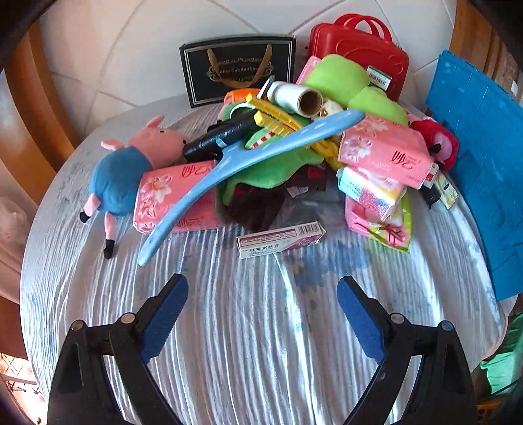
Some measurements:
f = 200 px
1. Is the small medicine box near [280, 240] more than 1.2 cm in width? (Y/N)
Y.
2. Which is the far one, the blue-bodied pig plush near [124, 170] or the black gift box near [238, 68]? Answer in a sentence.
Of the blue-bodied pig plush near [124, 170] and the black gift box near [238, 68], the one with the larger depth is the black gift box.
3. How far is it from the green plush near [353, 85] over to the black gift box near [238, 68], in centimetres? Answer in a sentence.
As the crow flies, the green plush near [353, 85] to the black gift box near [238, 68] is 28.7 cm.
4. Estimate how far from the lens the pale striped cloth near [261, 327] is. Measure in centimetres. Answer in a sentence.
The camera sees the pale striped cloth near [261, 327] at a depth of 19.6 cm.
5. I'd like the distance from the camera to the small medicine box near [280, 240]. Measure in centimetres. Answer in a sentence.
The distance between the lens and the small medicine box near [280, 240] is 22.1 cm.
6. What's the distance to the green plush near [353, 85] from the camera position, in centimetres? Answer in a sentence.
The distance between the lens and the green plush near [353, 85] is 23.2 cm.
